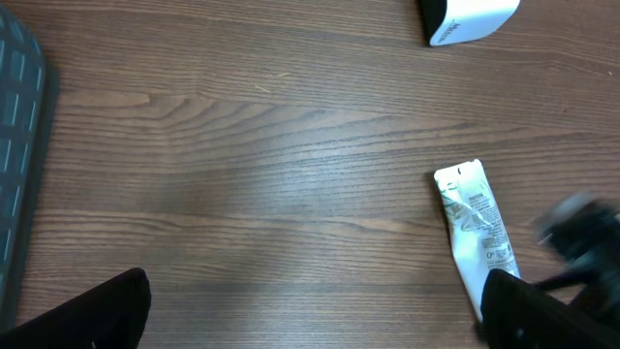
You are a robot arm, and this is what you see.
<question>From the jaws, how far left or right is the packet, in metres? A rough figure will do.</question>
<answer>0.20 metres to the right, approximately.</answer>
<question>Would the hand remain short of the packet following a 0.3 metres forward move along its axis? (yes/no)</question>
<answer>no</answer>
